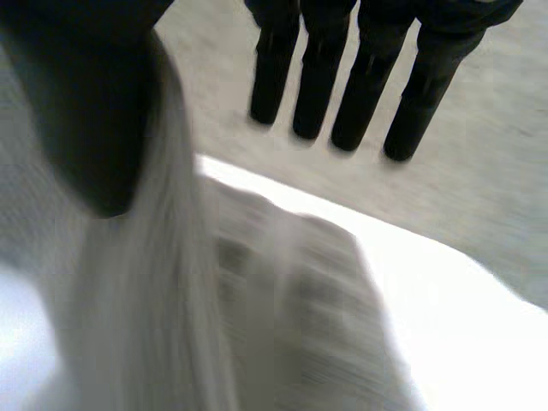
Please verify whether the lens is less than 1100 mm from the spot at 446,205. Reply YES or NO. YES.
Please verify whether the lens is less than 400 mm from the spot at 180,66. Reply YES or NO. NO.
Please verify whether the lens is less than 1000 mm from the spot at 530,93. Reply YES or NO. YES.
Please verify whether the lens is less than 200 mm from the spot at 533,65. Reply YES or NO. NO.
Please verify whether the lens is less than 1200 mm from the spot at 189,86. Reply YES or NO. YES.
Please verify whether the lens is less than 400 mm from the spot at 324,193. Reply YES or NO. NO.
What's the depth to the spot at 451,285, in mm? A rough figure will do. 363
